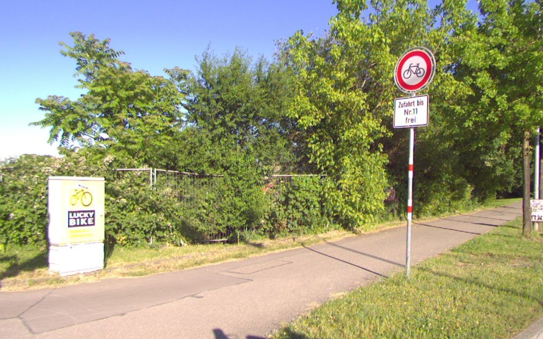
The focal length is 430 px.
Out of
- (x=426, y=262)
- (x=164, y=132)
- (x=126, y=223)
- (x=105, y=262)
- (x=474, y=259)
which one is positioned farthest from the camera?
(x=164, y=132)

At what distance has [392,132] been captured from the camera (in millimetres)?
17193

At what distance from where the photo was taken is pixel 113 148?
39.1 ft

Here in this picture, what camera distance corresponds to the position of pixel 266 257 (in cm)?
885

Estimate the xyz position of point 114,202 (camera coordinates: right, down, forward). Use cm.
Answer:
(-367, 74, 993)

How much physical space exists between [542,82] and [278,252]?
9.05 meters

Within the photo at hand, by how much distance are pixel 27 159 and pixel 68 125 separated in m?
1.98

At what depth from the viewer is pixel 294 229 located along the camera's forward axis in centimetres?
1371

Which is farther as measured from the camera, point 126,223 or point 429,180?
point 429,180

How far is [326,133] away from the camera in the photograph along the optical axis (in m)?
13.8

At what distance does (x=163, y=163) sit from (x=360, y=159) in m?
6.82

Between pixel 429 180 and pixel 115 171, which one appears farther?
pixel 429 180

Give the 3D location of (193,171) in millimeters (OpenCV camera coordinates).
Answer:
(-2117, 54, 11535)

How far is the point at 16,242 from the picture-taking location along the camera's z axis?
9.63m

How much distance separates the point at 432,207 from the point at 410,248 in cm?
1263

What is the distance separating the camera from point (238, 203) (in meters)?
11.9

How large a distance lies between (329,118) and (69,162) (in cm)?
770

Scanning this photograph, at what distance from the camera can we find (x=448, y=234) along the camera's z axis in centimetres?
1411

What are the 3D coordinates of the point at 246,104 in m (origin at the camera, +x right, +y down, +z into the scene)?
(-0.66, -1.65, 11.40)

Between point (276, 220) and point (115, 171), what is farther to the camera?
point (276, 220)

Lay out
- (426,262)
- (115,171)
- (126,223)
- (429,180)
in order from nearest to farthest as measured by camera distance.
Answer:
(426,262), (126,223), (115,171), (429,180)

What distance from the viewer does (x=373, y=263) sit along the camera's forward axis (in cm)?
825

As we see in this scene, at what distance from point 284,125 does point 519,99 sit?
7482mm
